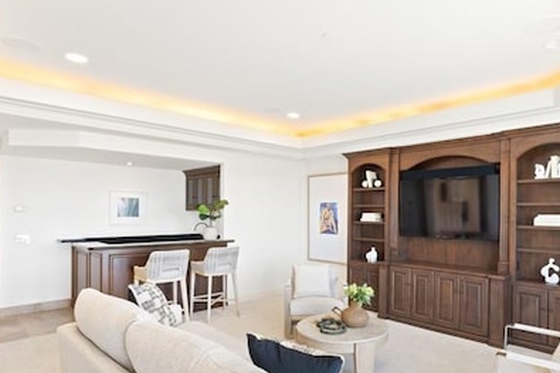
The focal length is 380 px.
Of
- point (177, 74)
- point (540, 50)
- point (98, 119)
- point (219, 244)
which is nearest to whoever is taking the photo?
point (540, 50)

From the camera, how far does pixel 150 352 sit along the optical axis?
1.85m

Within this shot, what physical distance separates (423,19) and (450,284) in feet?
10.3

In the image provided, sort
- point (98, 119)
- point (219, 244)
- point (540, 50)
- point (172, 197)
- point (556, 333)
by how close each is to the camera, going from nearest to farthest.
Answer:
point (556, 333)
point (540, 50)
point (98, 119)
point (219, 244)
point (172, 197)

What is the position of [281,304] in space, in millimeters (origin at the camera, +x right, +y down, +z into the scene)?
(59, 1908, 6154)

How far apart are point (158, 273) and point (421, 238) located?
354cm

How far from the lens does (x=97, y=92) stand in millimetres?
4739

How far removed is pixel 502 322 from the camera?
385 cm

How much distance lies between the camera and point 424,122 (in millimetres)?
4642

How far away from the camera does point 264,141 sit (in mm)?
6108

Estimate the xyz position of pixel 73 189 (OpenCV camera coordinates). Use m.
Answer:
(-3.12, 0.08, 6.60)

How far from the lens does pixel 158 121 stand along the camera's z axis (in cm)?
508

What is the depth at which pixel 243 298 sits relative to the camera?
6.50 m

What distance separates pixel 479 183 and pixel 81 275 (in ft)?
17.7

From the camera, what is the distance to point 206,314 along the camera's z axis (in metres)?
5.74

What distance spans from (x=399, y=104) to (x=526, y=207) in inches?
78.2

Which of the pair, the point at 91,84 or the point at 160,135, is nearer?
the point at 91,84

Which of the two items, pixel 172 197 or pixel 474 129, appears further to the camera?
pixel 172 197

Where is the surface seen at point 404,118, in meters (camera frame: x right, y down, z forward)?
(1.65, -0.88, 4.90)

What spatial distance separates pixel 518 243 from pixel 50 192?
659cm

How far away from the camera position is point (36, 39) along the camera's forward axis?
11.0ft

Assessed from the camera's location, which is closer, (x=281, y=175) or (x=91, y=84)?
(x=91, y=84)

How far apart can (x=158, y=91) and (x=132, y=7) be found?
74.2 inches
